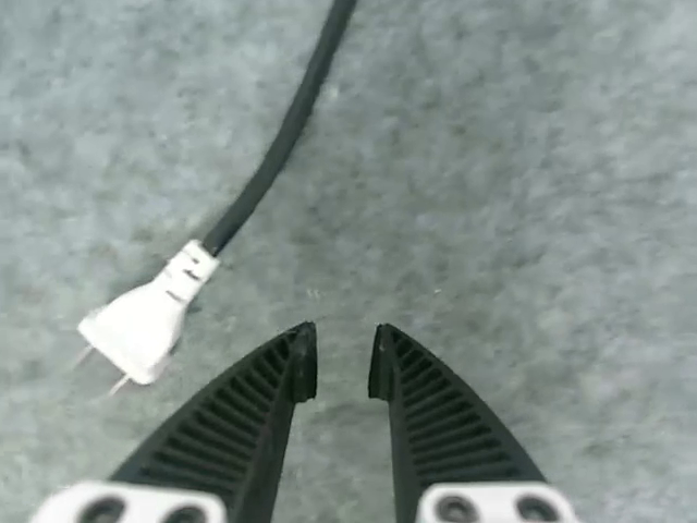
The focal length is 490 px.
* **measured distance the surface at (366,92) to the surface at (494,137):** 38 mm.
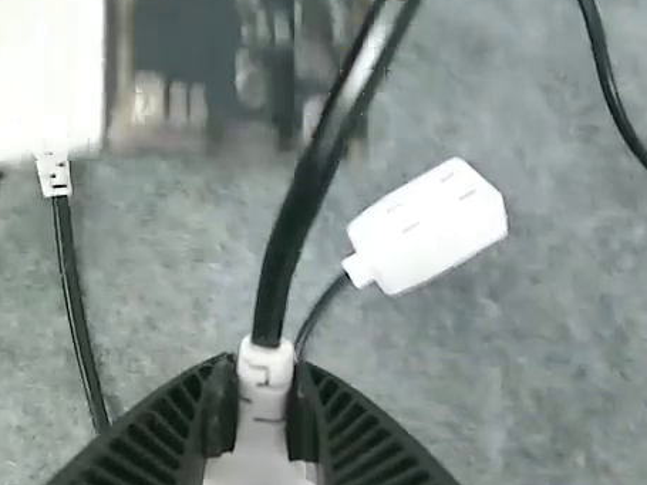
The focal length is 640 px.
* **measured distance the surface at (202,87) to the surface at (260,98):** 21 mm.
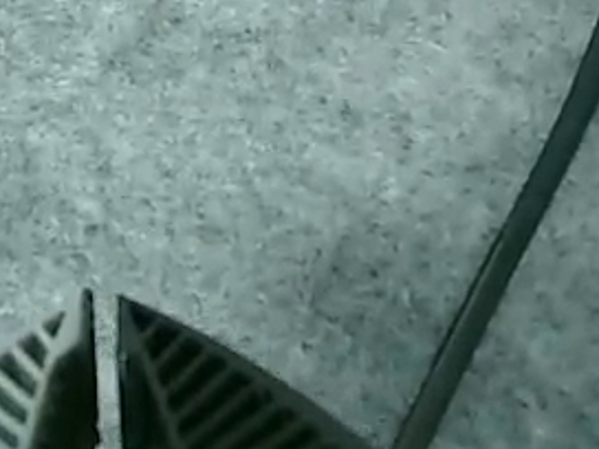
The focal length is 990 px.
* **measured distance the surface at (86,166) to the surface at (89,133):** 7 mm.
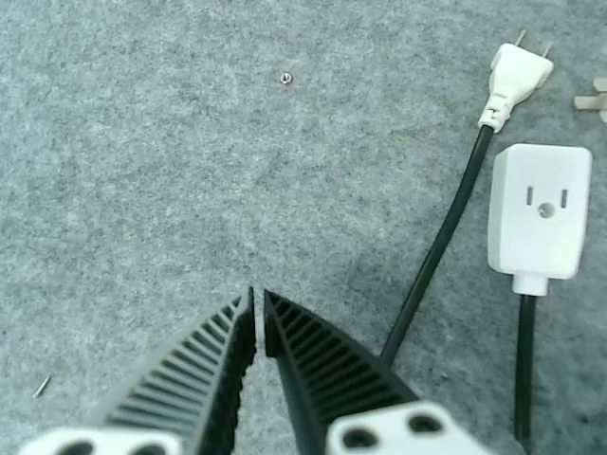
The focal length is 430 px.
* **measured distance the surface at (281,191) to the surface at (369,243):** 45 mm.
